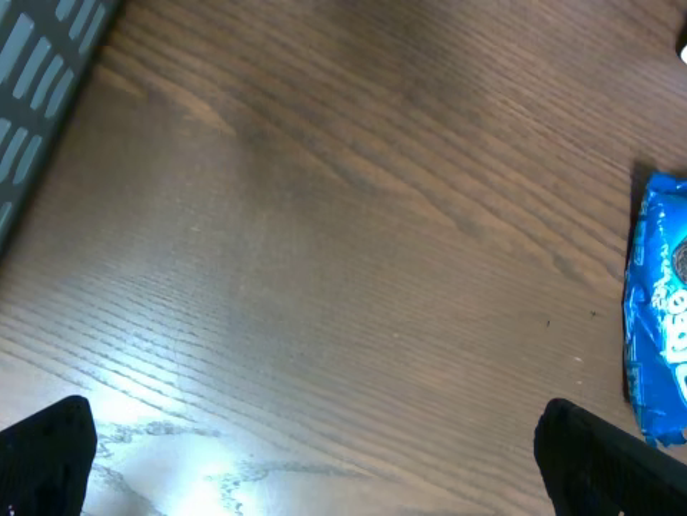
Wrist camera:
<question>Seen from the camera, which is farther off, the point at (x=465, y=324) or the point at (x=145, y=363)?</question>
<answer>the point at (x=465, y=324)</answer>
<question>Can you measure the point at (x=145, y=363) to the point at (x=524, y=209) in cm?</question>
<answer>27.8 centimetres</answer>
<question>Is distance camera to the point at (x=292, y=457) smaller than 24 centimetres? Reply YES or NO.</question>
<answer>NO</answer>
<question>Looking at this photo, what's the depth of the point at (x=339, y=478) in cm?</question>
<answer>31.8 centimetres</answer>
